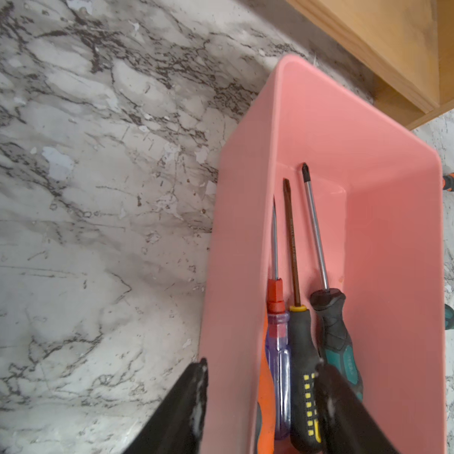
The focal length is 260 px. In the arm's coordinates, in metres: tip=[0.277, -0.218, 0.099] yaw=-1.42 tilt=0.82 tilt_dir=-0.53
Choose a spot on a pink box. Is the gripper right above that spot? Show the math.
Pink box: at (306, 122)
Spot straight below the gripper: (249, 368)
Error right in the image: about 0.051 m
Error up in the image: about 0.120 m
Image right, in the arm's axes = (cos(yaw), sin(yaw)) = (cos(-1.42), sin(-1.42)) = (0.150, -0.989)
Image up, in the arm's axes = (-sin(yaw), cos(yaw)) = (0.989, 0.150)
Move = error right * image right + error up * image up = 0.051 * (0.150, -0.989) + 0.120 * (0.989, 0.150) = (0.126, -0.032) m
Goal = tip + move = (0.277, -0.218) + (0.126, -0.032) = (0.403, -0.250) m
Distance to move = sqrt(0.126^2 + (-0.032)^2) = 0.130 m
Lined up (within 0.02 m)? 0.130 >= 0.02, so no
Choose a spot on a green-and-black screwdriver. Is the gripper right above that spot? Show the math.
Green-and-black screwdriver: at (328, 298)
Spot straight below the gripper: (249, 368)
Error right in the image: about 0.097 m
Error up in the image: about 0.015 m
Image right, in the arm's axes = (cos(yaw), sin(yaw)) = (cos(-1.42), sin(-1.42)) = (0.150, -0.989)
Image up, in the arm's axes = (-sin(yaw), cos(yaw)) = (0.989, 0.150)
Move = error right * image right + error up * image up = 0.097 * (0.150, -0.989) + 0.015 * (0.989, 0.150) = (0.029, -0.094) m
Goal = tip + move = (0.277, -0.218) + (0.029, -0.094) = (0.306, -0.312) m
Distance to move = sqrt(0.029^2 + (-0.094)^2) = 0.098 m
Lined up (within 0.02 m)? 0.098 >= 0.02, so no
